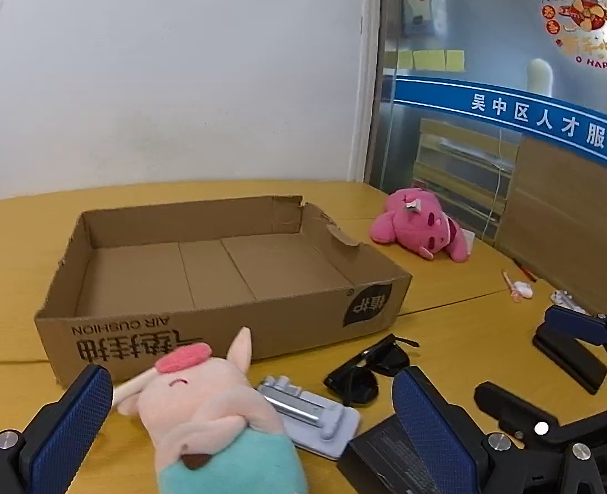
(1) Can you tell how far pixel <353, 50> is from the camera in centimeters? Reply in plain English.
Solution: Depth: 109.9cm.
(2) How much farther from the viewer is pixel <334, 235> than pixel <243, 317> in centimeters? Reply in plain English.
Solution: 24.3cm behind.
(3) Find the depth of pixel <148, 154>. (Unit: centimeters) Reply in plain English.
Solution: Approximately 95.5cm.
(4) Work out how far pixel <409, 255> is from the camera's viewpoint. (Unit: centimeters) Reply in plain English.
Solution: About 71.7cm.
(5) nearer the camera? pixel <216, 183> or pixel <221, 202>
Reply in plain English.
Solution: That's pixel <221, 202>.
